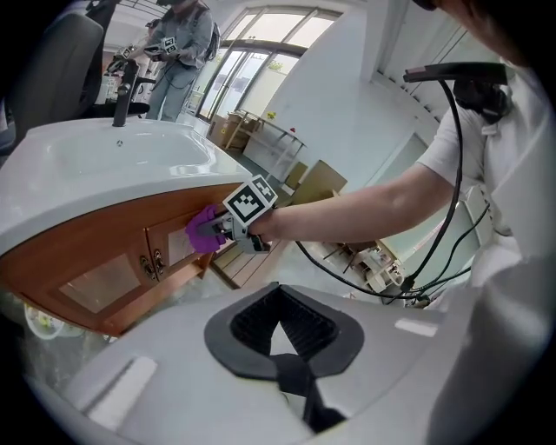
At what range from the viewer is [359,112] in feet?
5.467

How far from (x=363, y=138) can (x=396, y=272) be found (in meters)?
2.602

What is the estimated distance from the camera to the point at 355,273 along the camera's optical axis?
2.129 metres

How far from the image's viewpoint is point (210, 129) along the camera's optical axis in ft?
6.730

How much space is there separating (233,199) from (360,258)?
269.0cm

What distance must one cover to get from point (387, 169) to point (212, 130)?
326.5 centimetres

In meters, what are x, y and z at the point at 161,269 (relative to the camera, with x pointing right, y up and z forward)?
(-0.354, -0.148, 0.301)

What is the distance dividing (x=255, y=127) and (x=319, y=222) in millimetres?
2742

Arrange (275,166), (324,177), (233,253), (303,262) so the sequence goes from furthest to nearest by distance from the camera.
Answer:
(324,177)
(275,166)
(303,262)
(233,253)

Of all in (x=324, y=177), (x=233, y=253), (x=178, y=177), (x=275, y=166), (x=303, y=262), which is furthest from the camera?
(x=324, y=177)

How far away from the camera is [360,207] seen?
20.9cm

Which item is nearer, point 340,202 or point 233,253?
point 340,202

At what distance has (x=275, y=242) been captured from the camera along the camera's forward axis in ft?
4.564

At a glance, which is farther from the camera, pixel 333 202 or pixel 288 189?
pixel 288 189

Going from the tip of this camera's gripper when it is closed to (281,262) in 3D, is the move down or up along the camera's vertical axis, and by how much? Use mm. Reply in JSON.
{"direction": "down", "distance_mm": 398}

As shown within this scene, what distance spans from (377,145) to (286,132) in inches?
61.98

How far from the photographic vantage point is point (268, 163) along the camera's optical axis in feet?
7.908

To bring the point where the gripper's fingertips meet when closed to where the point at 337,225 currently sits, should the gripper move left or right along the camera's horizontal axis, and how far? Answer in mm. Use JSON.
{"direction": "right", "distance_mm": 99}

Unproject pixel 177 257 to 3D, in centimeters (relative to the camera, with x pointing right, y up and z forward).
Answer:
(-33.8, -12.3, 36.5)

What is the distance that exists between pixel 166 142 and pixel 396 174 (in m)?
2.931

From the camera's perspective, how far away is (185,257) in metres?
0.412

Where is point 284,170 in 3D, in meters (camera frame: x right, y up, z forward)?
(0.097, 0.898, 2.264)

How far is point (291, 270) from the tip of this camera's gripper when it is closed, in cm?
134.8

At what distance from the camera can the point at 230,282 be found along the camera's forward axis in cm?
84.9

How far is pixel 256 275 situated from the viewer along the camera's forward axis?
97.1 cm

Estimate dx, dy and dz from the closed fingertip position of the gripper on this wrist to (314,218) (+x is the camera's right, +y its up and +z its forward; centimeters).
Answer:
(5.8, 5.7, 13.1)
